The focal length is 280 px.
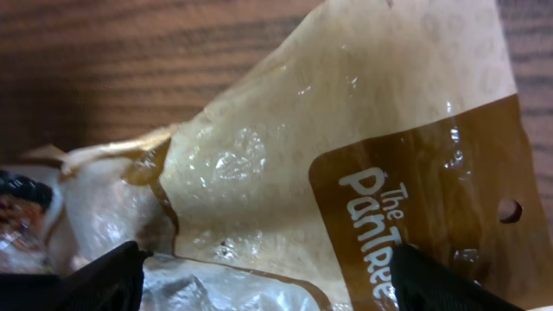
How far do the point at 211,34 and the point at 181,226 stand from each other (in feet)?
0.264

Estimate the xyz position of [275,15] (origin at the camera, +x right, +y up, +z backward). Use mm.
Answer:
(0, 49, -99)

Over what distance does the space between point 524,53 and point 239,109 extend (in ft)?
0.294

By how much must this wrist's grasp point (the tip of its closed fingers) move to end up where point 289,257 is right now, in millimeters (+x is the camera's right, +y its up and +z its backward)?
(6, -5, -15)

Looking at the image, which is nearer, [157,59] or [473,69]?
[473,69]

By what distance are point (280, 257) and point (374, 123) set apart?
0.204 ft

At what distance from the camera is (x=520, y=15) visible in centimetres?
7.8

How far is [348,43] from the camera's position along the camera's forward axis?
3.59 inches

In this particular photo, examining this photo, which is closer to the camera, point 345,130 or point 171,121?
point 345,130

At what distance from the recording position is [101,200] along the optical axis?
0.418ft

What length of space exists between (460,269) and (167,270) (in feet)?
0.379

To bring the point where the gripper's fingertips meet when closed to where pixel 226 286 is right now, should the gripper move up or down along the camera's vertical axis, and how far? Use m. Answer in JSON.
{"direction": "down", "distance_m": 0.021}

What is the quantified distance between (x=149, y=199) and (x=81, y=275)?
5.4cm

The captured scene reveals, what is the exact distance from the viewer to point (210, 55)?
0.358 ft

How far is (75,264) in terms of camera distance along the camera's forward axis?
0.130 m

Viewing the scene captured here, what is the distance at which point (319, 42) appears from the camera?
0.094m

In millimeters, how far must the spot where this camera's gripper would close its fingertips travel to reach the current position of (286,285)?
26

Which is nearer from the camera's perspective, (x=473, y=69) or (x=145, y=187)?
(x=473, y=69)

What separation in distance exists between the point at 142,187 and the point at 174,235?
0.99 inches

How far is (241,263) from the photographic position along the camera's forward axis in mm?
116

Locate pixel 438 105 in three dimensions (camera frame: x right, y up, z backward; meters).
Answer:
(0.051, 0.015, -0.087)

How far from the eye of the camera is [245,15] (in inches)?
4.02

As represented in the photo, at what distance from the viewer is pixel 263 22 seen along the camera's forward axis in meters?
0.101

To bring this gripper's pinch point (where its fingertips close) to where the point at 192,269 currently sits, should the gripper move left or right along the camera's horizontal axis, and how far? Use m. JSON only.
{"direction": "left", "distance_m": 0.035}

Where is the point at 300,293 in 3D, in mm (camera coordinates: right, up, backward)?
(10, -55, -111)
